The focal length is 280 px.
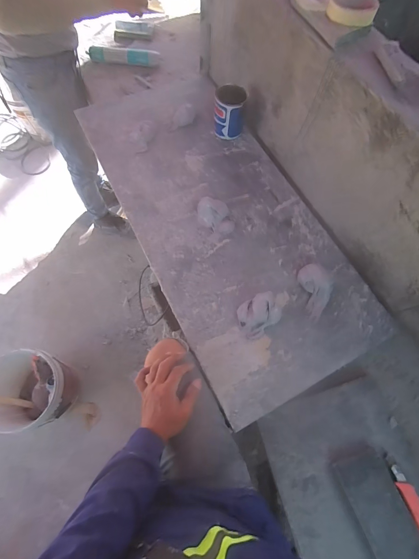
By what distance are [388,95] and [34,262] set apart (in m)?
1.72

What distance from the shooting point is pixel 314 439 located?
62.6cm

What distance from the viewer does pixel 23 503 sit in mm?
1171

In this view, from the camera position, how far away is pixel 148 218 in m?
0.79

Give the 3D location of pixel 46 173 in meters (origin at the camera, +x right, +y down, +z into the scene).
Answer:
(-1.049, -0.682, 1.804)

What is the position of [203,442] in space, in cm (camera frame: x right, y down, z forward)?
(-1.2, 30.8, 53.1)

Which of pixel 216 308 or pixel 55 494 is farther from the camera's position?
pixel 55 494

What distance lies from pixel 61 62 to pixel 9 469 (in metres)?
1.62

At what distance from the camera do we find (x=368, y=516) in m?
0.56

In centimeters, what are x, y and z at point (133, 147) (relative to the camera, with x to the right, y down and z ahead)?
(-24.2, -41.8, 88.8)

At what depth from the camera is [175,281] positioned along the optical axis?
2.383 ft

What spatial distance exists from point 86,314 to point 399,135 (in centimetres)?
146.6

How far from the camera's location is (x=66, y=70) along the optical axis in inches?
38.45

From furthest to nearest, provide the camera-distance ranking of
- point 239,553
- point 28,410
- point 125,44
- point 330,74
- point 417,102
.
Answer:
point 28,410 > point 125,44 > point 330,74 > point 417,102 > point 239,553

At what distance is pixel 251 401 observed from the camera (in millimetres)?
631

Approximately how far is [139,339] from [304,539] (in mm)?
1053

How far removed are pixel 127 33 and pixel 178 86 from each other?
0.40m

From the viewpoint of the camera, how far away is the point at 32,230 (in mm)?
1664

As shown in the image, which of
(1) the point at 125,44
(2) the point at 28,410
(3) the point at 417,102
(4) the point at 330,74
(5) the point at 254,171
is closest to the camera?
(3) the point at 417,102

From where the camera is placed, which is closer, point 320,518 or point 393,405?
point 320,518

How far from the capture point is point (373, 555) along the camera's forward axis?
1.800 ft

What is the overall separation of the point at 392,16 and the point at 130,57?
41.18 inches
